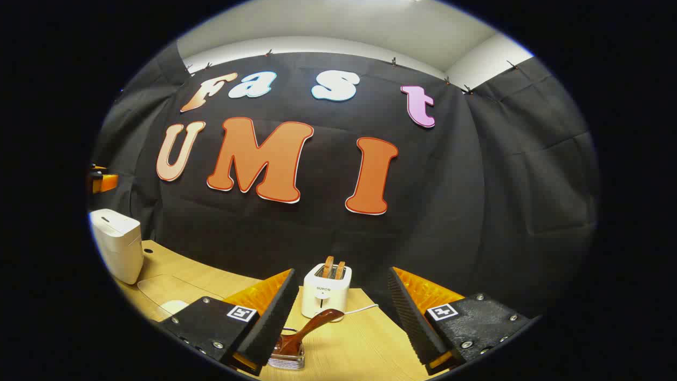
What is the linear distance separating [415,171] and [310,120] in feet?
1.615

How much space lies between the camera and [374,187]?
642 mm

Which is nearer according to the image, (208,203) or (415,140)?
(208,203)

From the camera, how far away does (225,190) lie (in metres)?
0.533

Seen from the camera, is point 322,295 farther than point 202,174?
No

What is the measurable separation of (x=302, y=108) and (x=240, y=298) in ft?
2.346

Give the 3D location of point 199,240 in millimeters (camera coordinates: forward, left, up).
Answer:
(506, 571, -228)

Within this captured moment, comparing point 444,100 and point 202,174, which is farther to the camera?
point 444,100

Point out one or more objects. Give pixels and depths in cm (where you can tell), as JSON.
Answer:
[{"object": "brown spoon", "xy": [310, 326]}, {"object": "rice cooker", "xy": [120, 245]}, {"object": "clear flat container", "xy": [164, 290]}, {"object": "holder", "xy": [287, 356]}, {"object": "white toaster", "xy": [326, 290], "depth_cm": 37.4}, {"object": "wooden table", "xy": [350, 347]}]

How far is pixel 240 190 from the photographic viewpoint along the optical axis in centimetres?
54.6

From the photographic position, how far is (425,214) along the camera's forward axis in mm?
648

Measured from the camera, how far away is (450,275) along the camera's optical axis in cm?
60.4

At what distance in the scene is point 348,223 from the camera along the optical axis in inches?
24.68

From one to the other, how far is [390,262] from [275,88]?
99.6 centimetres

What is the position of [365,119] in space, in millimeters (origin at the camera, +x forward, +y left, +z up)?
(664, -112, 338)

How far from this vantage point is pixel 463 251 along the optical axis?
0.629 m

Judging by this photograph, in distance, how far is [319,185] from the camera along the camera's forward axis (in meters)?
0.608

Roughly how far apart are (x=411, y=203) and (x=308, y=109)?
1.986 feet
